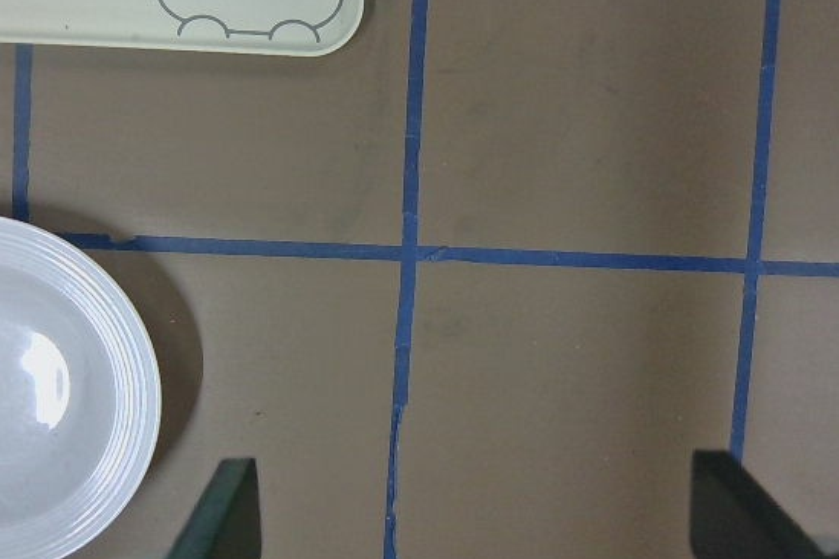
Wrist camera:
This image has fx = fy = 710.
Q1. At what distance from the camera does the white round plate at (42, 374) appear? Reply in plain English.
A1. It's roughly 17.6in from the lens.

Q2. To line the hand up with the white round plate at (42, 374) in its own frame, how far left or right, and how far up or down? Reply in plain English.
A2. Move 9.8in to the left and 3.0in down.

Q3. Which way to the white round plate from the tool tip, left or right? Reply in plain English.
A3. I'm going with left.

